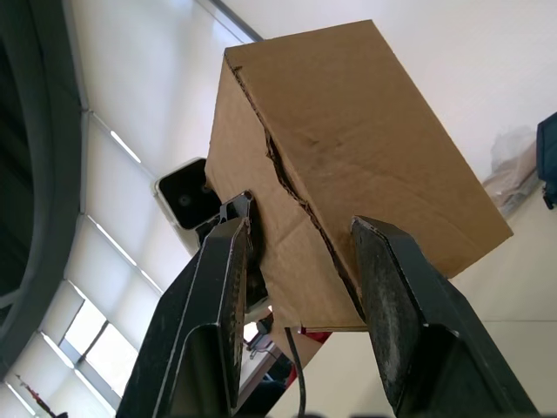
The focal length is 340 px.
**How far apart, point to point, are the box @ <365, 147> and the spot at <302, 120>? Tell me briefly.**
About 2.4cm apart.

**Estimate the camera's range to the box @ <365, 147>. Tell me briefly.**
Around 11.8cm.

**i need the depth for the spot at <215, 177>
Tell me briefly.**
19.0cm or so.

